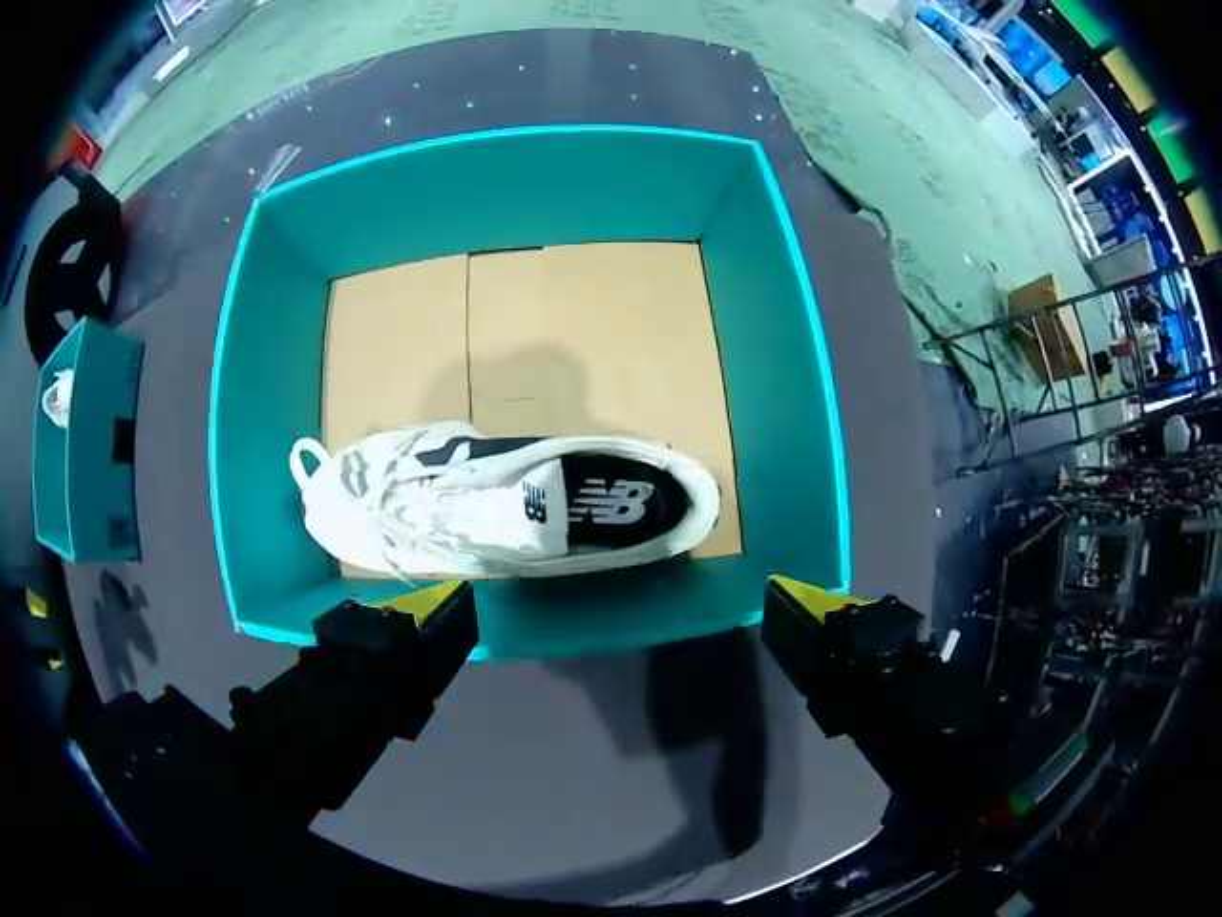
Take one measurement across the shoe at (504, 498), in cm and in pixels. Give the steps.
Real size ≈ 7.7 cm
Opposite edges: (504, 437), (506, 573)
Apparent size = √((506 - 504)² + (573 - 437)²) = 136 px
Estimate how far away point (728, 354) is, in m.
0.32
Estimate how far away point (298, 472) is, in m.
0.17
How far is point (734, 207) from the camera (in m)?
0.26
